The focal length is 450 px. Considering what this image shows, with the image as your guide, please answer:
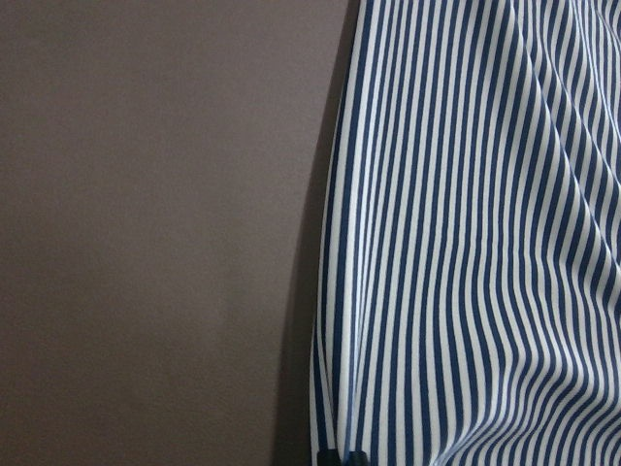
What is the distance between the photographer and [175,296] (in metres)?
0.158

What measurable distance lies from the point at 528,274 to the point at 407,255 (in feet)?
0.238

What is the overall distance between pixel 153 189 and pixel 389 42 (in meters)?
0.133

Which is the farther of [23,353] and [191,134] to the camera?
[191,134]

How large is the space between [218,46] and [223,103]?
0.080ft

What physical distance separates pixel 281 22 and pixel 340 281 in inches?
4.49

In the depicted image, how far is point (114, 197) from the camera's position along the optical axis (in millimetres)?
156

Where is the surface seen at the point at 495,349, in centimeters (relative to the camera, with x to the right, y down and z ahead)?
(8.2, 5.1, 20.1)

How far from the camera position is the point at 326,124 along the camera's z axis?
0.194 meters

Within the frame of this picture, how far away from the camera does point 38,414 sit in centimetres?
13.8

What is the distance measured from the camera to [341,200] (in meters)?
0.186

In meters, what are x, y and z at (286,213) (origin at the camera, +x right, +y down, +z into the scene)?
(-0.010, -0.009, 0.180)

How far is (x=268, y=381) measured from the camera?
0.165m

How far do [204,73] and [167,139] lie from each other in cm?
3.2

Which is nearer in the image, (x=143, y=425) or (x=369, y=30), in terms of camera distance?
(x=143, y=425)

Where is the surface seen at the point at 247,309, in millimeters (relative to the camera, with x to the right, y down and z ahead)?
(-23, 27, 167)

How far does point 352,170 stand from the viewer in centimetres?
19.3

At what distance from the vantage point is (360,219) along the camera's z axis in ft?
0.618

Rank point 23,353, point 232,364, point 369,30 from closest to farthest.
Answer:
point 23,353 → point 232,364 → point 369,30

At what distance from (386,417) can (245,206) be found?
98mm

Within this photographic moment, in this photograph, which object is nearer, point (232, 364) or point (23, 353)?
point (23, 353)

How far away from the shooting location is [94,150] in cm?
15.6

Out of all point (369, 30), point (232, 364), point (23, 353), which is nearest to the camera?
point (23, 353)
